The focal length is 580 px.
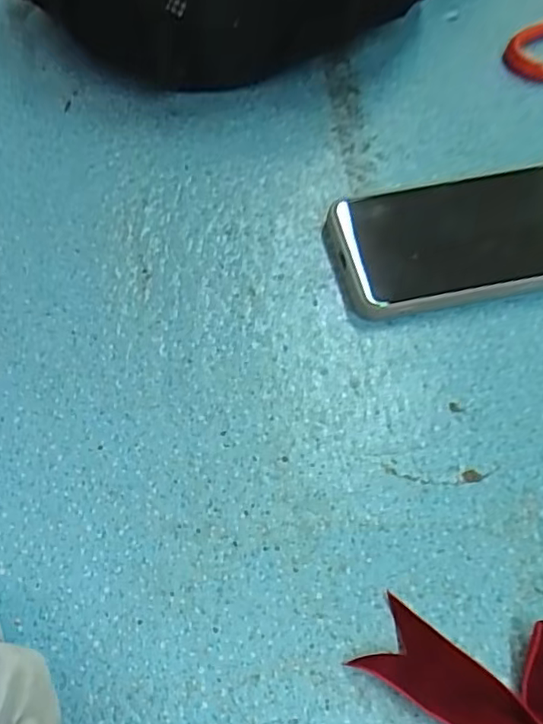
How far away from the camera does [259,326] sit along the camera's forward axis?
1.120ft

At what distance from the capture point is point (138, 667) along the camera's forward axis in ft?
0.759

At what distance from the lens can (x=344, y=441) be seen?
0.309 metres

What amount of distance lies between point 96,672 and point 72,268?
0.222 m

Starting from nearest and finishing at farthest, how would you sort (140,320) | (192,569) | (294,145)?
(192,569) → (140,320) → (294,145)

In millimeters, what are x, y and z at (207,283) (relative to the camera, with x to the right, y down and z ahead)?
(-39, -39, 350)

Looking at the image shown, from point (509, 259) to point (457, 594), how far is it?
18.5 centimetres

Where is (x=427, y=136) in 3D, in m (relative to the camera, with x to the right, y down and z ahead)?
(0.087, -0.126, 0.429)

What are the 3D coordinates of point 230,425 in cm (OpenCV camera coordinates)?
(-2.2, 3.5, 30.5)

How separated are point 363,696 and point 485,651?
6.1 cm

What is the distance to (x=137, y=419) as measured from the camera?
0.980ft

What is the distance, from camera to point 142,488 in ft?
0.913

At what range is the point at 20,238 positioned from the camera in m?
0.346

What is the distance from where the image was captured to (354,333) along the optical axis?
0.346m

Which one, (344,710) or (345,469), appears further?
(345,469)

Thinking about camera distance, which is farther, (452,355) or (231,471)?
(452,355)

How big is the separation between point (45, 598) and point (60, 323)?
151mm

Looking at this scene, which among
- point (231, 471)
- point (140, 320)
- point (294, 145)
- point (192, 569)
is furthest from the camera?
point (294, 145)

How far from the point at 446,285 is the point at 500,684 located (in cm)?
20.4

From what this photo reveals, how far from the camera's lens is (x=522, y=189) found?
0.402 metres

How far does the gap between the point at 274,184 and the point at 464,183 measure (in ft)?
0.348

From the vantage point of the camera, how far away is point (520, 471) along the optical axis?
31.6cm

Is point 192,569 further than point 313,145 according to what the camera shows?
No
